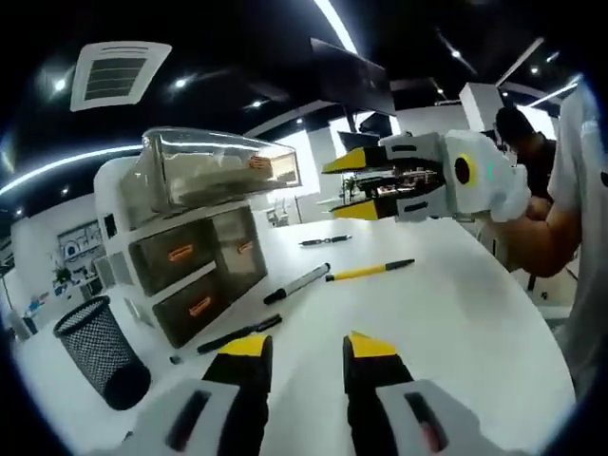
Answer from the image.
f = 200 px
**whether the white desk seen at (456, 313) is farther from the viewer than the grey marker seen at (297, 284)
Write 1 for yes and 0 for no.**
0

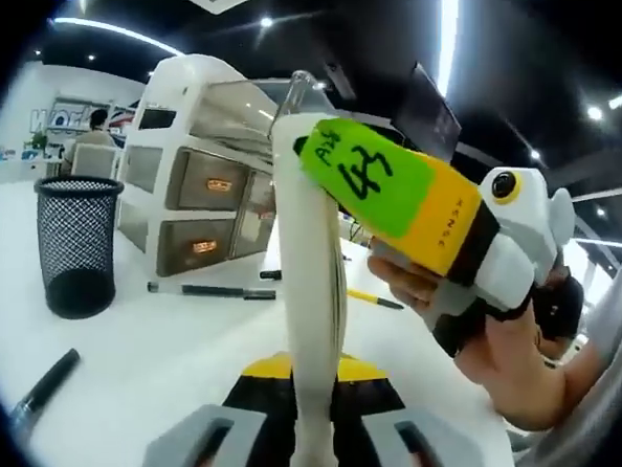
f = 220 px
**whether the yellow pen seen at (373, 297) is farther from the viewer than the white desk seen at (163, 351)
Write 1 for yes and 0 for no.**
1

